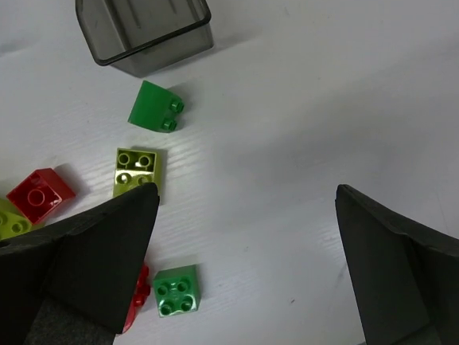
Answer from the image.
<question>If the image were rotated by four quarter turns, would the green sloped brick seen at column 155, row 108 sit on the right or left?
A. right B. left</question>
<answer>B</answer>
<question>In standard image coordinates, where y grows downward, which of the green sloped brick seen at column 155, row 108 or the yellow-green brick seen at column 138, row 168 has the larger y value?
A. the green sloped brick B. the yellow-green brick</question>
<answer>B</answer>
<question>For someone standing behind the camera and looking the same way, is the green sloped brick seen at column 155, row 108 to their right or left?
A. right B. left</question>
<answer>B</answer>
